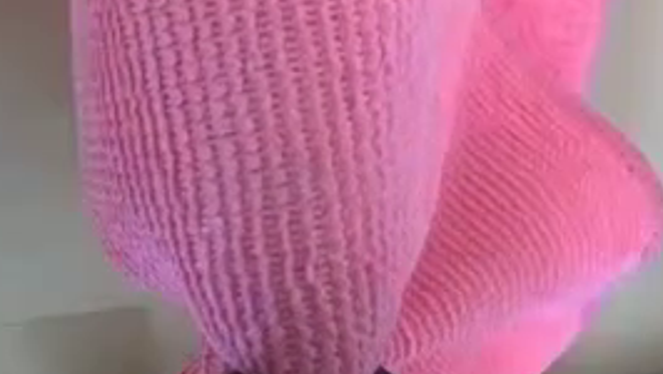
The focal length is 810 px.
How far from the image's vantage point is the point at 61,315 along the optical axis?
0.645 feet

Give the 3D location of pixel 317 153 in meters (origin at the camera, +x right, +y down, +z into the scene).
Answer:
(-0.002, -0.003, 0.087)

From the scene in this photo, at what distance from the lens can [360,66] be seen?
0.290 ft

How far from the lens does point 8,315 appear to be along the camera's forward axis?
7.55 inches

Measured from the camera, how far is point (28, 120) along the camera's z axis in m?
0.173

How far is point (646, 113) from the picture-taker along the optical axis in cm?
22.7

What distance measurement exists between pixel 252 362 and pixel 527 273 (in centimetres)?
6.9

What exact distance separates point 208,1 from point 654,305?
0.214 metres

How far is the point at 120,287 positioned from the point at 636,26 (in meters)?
0.143

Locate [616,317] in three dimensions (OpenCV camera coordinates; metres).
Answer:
(0.084, 0.040, 0.258)

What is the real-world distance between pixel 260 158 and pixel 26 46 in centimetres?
10.2

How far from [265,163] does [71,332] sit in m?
0.134

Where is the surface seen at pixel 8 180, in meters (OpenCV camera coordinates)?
(-0.074, -0.002, 0.177)

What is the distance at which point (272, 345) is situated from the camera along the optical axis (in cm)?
8.8

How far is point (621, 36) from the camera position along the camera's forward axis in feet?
0.703

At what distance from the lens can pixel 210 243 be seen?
0.286ft

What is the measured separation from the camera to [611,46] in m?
0.215
